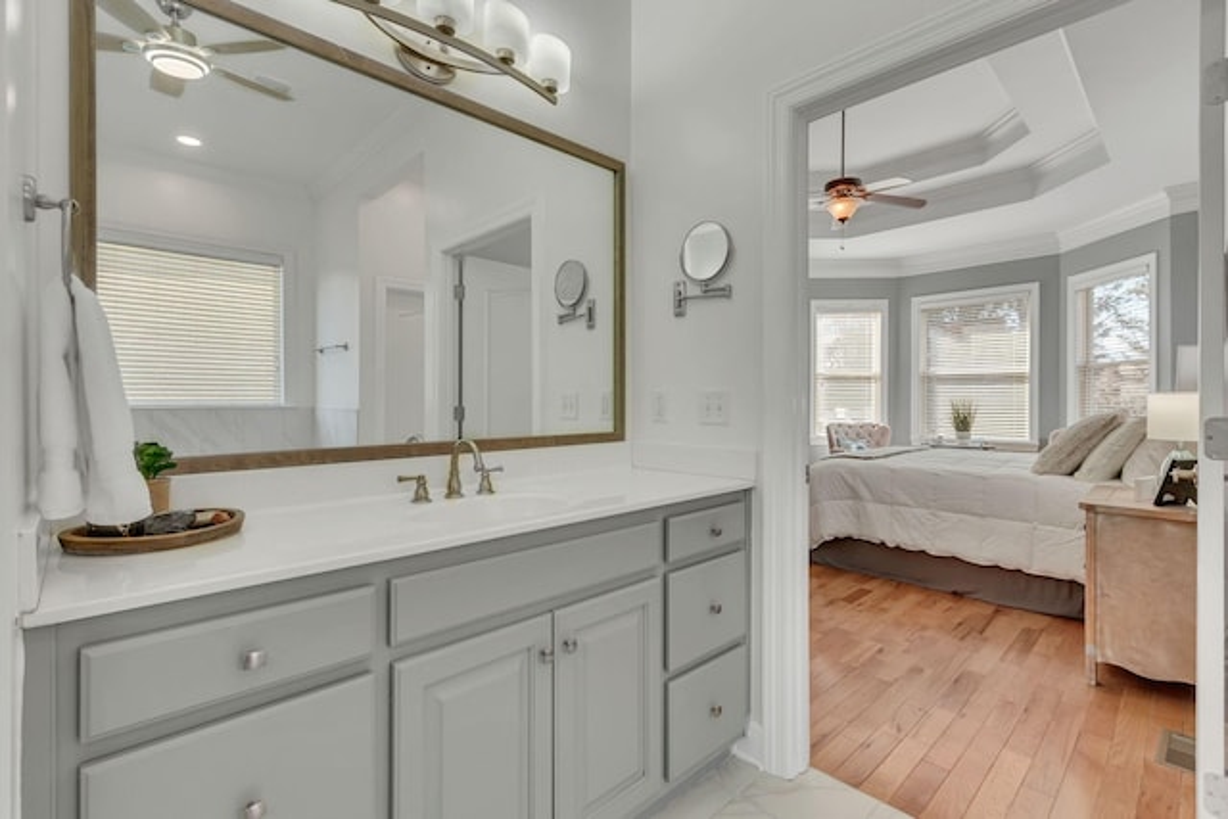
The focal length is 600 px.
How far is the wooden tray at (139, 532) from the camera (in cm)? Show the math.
Edges: (59, 545), (244, 518)
Actual size: about 32.3 cm
Size in the image = sqrt((244 - 59)^2 + (545 - 518)^2) = 187 px
Distance from the camera = focal length * actual size / size in the image = 600 * 32.3 / 187 = 103.6 cm
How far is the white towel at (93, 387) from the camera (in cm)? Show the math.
Edges: (52, 280), (106, 525)
Actual size: about 37.6 cm
Size in the image = sqrt((106 - 52)^2 + (525 - 280)^2) = 251 px
Distance from the camera = focal length * actual size / size in the image = 600 * 37.6 / 251 = 89.9 cm
